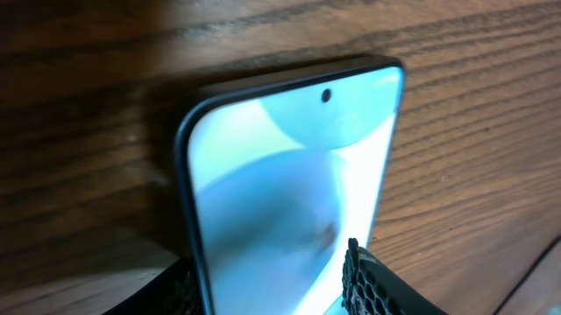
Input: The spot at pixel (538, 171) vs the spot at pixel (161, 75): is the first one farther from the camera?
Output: Yep.
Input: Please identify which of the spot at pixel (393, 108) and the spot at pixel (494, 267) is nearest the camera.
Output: The spot at pixel (393, 108).
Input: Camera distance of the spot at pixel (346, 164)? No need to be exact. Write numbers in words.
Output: Nine centimetres.
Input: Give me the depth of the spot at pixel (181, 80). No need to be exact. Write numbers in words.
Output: Seven centimetres.
